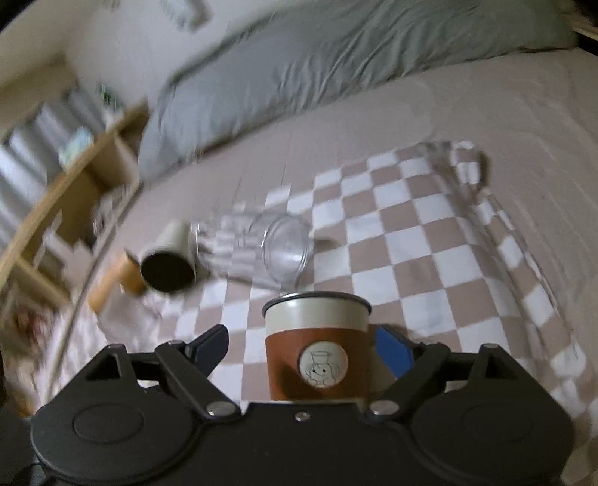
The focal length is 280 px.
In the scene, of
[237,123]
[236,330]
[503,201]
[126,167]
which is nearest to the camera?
[236,330]

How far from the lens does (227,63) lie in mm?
830

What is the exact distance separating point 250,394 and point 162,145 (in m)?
0.995

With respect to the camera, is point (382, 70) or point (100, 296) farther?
point (382, 70)

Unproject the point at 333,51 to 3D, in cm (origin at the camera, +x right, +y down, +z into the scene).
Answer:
(9.0, -66.9, 71.1)

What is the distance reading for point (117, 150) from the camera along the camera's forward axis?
0.965 meters

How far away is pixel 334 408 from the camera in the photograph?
5.8cm

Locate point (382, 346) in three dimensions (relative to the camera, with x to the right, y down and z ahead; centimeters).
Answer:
(3.6, 4.0, 12.1)

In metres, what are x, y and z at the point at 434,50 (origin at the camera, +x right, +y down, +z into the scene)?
(0.408, -0.661, 0.628)

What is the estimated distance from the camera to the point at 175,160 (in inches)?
37.34

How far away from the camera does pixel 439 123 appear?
485 millimetres

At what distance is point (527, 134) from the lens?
1.184ft

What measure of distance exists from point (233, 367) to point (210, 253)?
13.0cm

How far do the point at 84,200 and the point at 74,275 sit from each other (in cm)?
51.4

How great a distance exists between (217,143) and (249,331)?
2.727 ft

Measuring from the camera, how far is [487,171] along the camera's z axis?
361 mm

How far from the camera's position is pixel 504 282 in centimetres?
21.4

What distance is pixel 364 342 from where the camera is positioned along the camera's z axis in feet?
0.520

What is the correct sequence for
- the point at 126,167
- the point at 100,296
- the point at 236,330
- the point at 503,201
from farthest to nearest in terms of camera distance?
1. the point at 126,167
2. the point at 100,296
3. the point at 503,201
4. the point at 236,330

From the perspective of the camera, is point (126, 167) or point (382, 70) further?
point (126, 167)

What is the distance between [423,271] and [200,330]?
0.258m

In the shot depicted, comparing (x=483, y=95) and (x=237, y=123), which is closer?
(x=483, y=95)

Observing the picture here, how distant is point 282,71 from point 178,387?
0.946 meters
